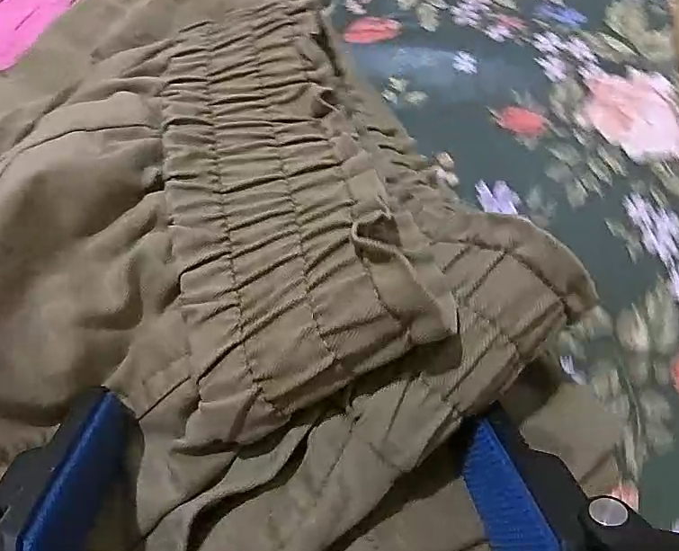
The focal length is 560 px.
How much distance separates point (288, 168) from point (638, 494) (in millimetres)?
129

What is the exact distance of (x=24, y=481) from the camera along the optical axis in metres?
0.08

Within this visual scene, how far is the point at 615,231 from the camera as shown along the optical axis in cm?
18.5

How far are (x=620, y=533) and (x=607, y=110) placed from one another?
198 millimetres

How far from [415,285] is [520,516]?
1.84 inches

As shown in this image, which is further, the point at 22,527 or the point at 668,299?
the point at 668,299

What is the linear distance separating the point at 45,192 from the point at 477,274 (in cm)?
10.1

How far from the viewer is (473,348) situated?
4.18 inches

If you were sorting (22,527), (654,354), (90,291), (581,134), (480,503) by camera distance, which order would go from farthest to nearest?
(581,134)
(654,354)
(90,291)
(480,503)
(22,527)

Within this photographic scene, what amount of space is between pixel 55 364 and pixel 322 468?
6.3 cm

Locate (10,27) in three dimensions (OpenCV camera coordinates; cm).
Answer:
(-26.7, -20.6, 36.7)

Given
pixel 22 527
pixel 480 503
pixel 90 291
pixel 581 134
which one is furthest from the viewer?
pixel 581 134

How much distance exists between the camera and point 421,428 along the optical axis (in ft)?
0.34

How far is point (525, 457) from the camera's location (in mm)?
91

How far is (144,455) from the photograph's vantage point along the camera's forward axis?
0.11m

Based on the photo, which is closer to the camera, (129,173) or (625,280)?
(129,173)

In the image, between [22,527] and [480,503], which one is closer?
[22,527]

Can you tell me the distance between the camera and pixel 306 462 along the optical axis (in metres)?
0.11

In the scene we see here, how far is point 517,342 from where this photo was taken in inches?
4.16

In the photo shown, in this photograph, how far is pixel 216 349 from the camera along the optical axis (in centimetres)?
11.0

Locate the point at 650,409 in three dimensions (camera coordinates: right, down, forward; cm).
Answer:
(9.5, 4.0, 14.6)

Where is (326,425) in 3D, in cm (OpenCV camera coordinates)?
(-0.2, 3.0, 10.9)

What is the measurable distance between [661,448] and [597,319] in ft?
0.15
